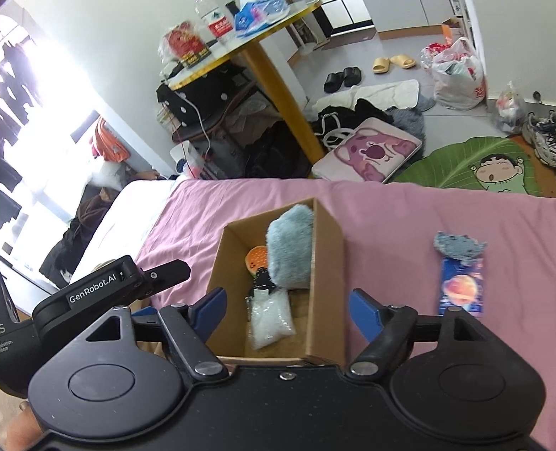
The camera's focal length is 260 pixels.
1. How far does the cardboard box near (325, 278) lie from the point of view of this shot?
26.9 cm
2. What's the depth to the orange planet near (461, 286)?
23.0 cm
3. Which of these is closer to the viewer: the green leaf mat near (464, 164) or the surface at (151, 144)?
the green leaf mat near (464, 164)
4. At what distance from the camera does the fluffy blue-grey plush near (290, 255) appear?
28.3 cm
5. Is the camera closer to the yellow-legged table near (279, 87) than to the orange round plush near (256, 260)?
no
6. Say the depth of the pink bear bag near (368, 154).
92.9 cm
